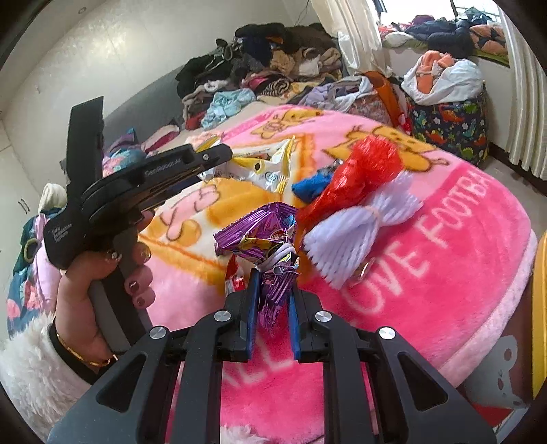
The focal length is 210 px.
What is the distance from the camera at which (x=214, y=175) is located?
0.214m

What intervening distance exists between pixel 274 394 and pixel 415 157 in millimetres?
369

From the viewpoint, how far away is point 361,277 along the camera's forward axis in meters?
0.182

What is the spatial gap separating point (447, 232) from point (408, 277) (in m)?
0.081

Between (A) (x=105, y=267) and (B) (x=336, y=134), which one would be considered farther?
(B) (x=336, y=134)

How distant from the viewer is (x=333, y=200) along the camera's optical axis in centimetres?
20.3

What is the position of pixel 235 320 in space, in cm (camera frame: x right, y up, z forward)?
(-1.5, -3.9, 7.7)

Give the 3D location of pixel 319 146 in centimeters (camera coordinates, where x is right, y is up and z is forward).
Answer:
(9.4, 15.4, 39.0)

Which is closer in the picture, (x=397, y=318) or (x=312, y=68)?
(x=397, y=318)

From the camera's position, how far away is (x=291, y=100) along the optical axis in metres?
1.385

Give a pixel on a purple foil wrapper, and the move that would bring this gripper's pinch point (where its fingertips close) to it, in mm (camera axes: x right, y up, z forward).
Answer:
[266,235], offset (-4, 30, -13)

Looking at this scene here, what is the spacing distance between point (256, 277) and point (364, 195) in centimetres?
15.2

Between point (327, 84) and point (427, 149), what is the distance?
1.297 meters

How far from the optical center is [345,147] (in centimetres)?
33.9

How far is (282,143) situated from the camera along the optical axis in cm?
47.6

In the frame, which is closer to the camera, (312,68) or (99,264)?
(99,264)

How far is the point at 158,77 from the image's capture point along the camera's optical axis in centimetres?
153.7

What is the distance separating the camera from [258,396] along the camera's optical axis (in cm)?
13.8
